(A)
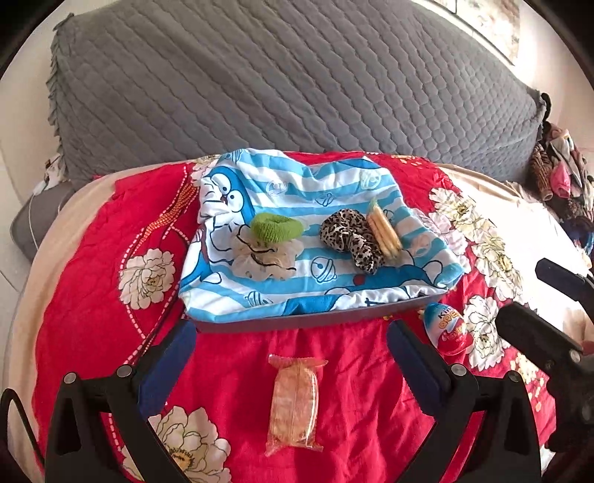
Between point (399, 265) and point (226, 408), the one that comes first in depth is point (226, 408).
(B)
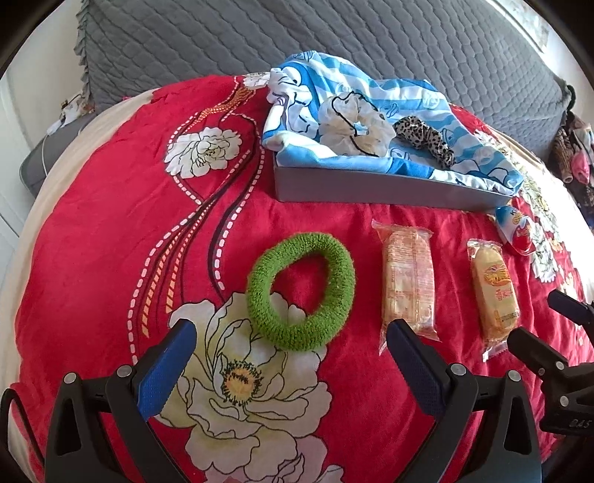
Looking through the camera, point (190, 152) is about 0.211 m away.
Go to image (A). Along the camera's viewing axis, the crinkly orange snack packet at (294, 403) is 0.172 m out.
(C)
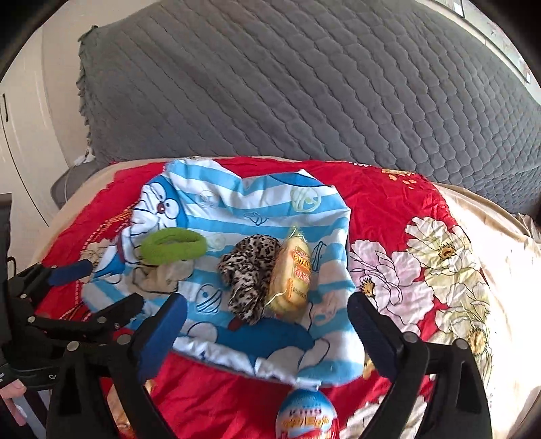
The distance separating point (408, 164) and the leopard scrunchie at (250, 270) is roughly 0.502 m.
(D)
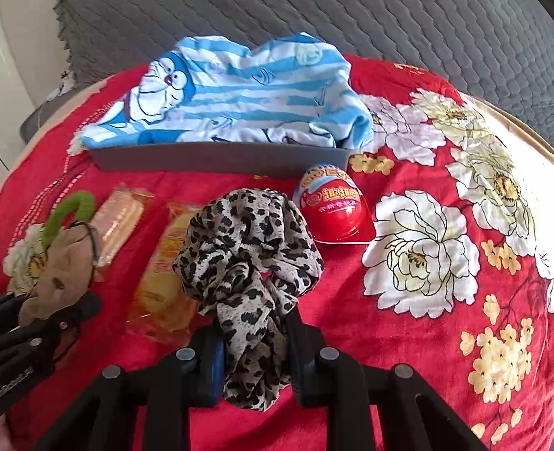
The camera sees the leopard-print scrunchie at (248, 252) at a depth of 0.107 m.
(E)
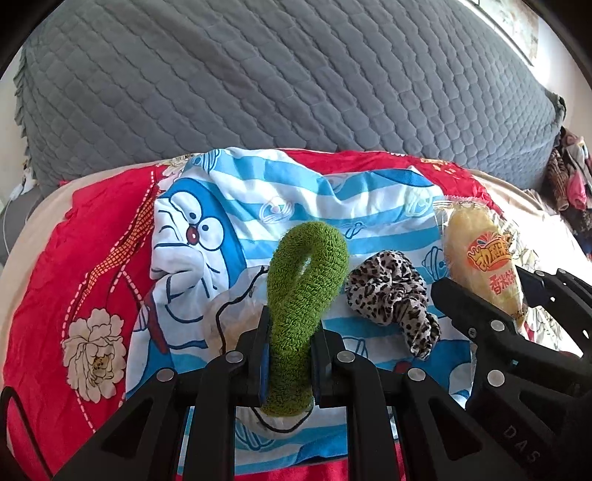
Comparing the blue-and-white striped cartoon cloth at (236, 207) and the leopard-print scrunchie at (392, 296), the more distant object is the blue-and-white striped cartoon cloth.
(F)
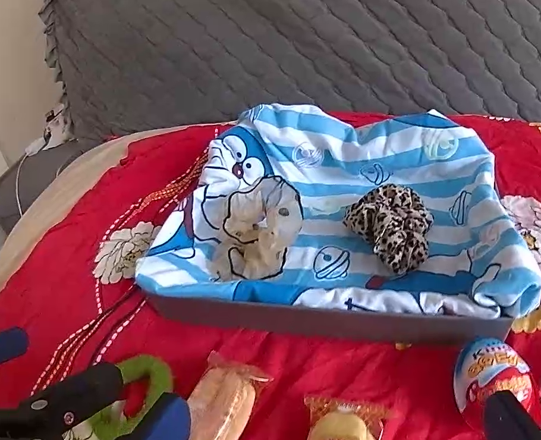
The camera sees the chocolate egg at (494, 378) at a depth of 0.163 m.
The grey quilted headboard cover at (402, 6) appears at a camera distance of 0.507 m.
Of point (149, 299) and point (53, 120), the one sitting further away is point (53, 120).
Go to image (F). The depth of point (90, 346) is 0.305 m.
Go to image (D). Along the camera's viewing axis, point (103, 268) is 0.170 m out.
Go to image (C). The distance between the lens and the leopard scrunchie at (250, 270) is 0.219 m.
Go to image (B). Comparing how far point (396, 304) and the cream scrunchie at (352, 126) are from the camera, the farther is the cream scrunchie at (352, 126).
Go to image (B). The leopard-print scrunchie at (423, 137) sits 0.229 m from the camera.
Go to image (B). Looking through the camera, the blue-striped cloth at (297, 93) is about 0.216 m away.
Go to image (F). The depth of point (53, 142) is 1.012 m.
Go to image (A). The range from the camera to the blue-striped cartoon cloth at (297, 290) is 0.268 m.
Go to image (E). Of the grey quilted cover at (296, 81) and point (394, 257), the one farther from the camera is the grey quilted cover at (296, 81).
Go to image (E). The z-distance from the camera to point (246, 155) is 0.188 m.
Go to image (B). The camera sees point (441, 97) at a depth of 0.255 m.
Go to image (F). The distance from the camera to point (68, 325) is 0.328 m.
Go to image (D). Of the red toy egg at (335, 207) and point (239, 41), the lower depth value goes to the red toy egg at (335, 207).
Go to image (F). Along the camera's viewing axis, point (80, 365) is 0.291 m out.
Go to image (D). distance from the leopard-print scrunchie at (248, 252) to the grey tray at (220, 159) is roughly 0.136 m
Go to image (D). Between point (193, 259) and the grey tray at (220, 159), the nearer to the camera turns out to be point (193, 259).
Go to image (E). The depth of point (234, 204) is 0.195 m.
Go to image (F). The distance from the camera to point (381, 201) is 0.330 m.
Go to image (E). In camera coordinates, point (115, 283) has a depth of 0.179 m.
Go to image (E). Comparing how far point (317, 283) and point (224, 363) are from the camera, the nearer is point (224, 363).
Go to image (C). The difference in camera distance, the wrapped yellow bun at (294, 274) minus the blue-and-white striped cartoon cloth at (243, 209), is -0.082 m.
